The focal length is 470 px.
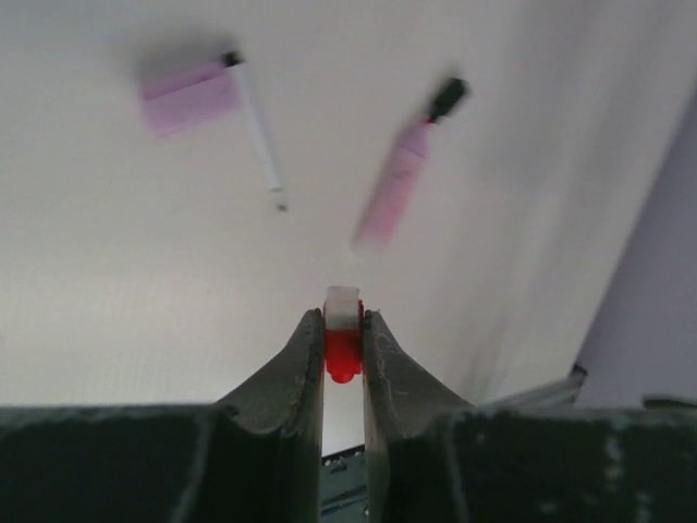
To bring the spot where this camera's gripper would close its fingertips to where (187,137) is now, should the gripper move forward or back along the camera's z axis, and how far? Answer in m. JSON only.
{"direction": "forward", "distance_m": 0.075}

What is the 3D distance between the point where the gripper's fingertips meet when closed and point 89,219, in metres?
0.137

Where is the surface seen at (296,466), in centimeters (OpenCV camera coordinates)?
(-0.7, 2.8, 6.4)

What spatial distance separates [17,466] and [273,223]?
245 millimetres

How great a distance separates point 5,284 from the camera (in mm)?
201

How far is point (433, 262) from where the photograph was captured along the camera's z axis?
1.248 ft

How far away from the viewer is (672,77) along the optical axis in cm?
52.5

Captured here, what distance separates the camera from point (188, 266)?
9.85 inches

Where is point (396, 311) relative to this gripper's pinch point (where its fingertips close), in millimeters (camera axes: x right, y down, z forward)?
(40, 21, 226)

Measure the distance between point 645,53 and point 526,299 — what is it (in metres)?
0.275

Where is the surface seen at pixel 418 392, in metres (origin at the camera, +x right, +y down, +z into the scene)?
(0.012, 0.023, 0.083)

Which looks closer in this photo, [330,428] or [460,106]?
[460,106]

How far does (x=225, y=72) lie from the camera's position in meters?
0.215

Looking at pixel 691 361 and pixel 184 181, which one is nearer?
pixel 184 181

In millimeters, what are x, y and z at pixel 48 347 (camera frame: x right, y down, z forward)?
(-143, 41, 221)

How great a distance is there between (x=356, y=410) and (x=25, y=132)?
0.305 metres

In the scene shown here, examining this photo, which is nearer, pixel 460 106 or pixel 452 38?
pixel 452 38

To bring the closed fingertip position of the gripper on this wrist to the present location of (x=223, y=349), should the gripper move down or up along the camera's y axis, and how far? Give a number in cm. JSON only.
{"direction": "down", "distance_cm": 3.5}

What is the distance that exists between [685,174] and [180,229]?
0.673 metres

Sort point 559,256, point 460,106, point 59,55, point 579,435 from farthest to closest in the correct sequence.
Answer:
1. point 559,256
2. point 460,106
3. point 59,55
4. point 579,435

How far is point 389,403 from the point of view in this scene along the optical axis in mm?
76

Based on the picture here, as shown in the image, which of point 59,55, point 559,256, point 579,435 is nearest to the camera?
point 579,435

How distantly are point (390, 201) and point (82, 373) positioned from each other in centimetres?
20.3

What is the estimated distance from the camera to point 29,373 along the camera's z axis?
221mm

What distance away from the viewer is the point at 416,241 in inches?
14.02

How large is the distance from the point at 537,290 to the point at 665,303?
0.885 feet

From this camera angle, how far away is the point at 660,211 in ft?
2.128
